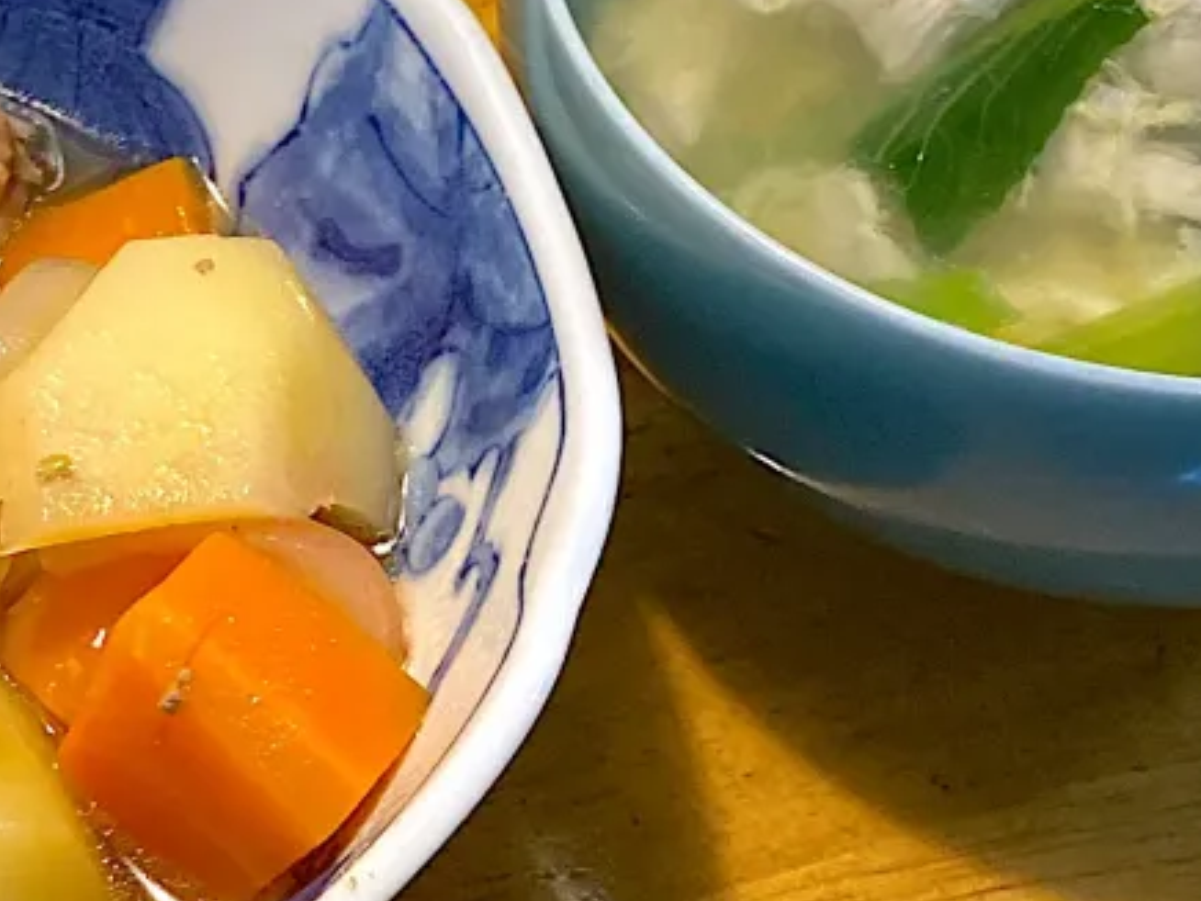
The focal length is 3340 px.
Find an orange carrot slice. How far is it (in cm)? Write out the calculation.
Position in the image: (235, 723)
Opposite edges: (141, 858), (326, 593)
Span in pixels = √((326 - 141)² + (858 - 593)²) = 323 px
Real span ≈ 2.9 cm
Depth = focal length · real span / span in pixels = 3340 · 2.9 / 323 = 30.0 cm
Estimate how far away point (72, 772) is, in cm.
31.5
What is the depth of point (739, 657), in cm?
34.3
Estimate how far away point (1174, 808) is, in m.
0.332
